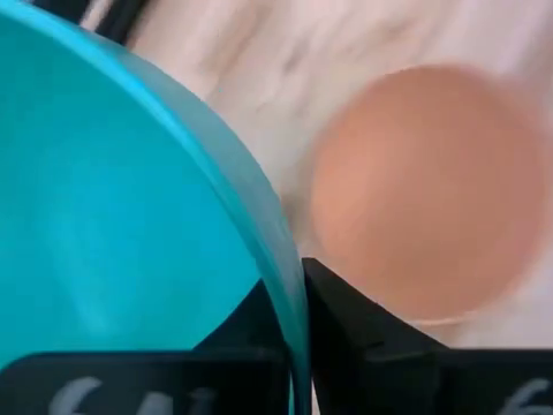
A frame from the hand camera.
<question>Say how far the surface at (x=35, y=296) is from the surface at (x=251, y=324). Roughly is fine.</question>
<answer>113 millimetres.</answer>
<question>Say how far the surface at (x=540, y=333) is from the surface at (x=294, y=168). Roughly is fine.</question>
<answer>265 millimetres.</answer>
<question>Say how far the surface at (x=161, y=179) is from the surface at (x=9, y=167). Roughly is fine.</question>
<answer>55 millimetres.</answer>
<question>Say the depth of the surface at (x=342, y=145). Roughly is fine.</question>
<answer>341 millimetres.</answer>
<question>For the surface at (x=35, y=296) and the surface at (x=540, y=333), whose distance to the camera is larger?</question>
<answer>The surface at (x=540, y=333).</answer>
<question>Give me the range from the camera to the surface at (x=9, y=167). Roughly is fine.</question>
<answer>121 millimetres.</answer>
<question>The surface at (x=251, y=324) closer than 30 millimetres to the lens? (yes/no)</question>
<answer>No.</answer>
